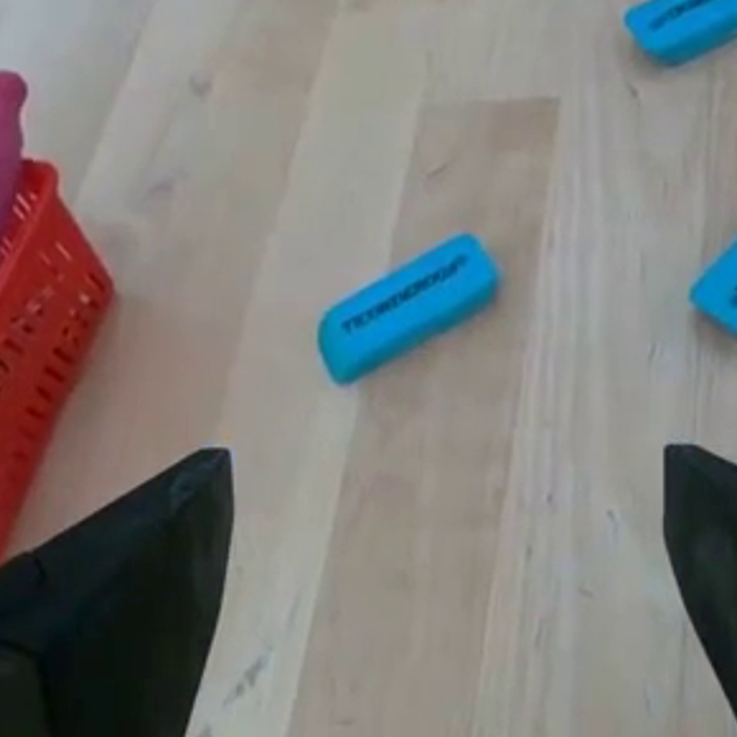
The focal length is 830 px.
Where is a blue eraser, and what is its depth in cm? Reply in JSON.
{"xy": [440, 285], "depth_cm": 24.1}
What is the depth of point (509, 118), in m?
0.272
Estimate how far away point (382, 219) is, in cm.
27.1
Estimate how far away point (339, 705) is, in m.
0.208
